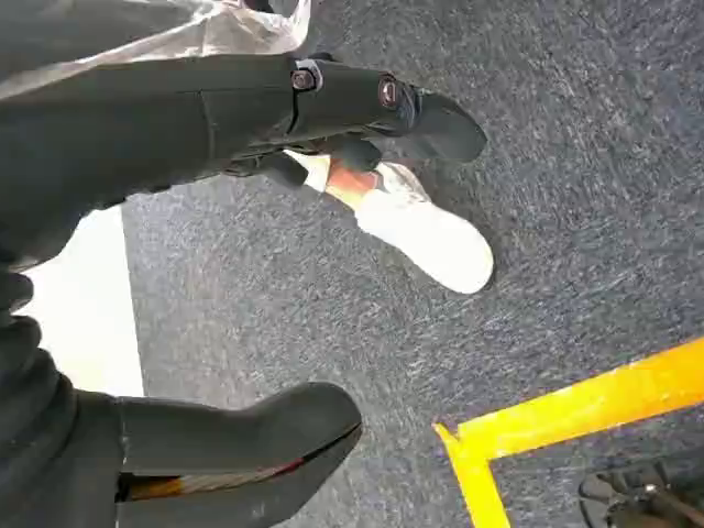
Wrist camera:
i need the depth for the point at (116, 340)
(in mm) About 1582 mm.
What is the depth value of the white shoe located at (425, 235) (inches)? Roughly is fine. About 27 in.
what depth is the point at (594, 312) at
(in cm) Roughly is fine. About 58 cm.
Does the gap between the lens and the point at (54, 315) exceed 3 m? No.
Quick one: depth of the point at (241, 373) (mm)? About 1129 mm.
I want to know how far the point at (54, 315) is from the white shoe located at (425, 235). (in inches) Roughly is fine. About 52 in.
